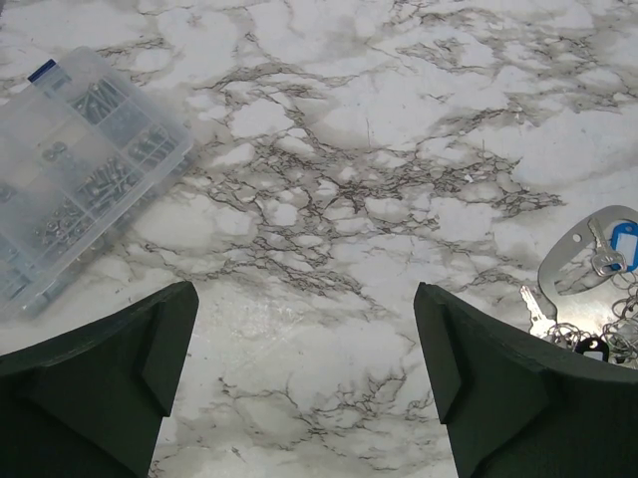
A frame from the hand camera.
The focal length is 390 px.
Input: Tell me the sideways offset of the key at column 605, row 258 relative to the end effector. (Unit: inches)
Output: right by 10.2
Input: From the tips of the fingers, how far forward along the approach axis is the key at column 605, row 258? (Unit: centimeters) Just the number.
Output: 12.9
